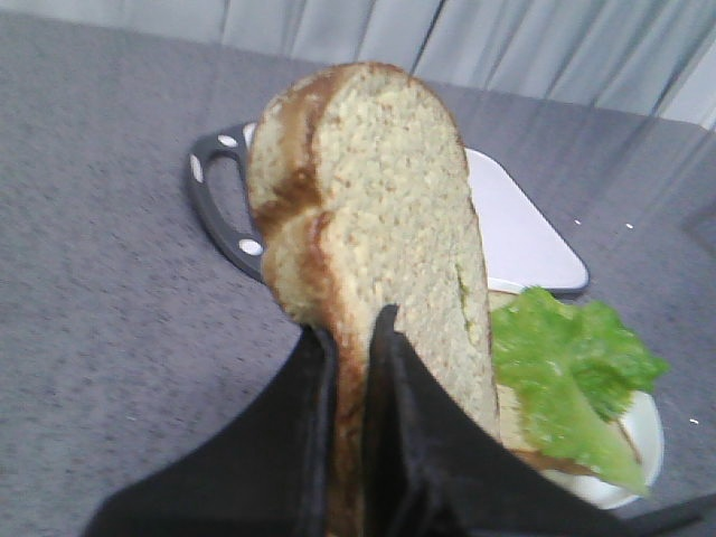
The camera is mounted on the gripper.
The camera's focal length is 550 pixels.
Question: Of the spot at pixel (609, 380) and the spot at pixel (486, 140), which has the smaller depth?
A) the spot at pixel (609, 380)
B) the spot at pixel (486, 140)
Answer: A) the spot at pixel (609, 380)

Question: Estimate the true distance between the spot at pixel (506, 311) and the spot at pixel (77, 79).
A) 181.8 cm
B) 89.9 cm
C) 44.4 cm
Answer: C) 44.4 cm

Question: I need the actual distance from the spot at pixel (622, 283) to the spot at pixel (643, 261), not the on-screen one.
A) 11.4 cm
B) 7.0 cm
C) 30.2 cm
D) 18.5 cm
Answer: B) 7.0 cm

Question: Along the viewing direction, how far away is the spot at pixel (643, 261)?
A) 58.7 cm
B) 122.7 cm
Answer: A) 58.7 cm

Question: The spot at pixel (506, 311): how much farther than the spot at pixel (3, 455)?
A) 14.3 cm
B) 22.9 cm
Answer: A) 14.3 cm

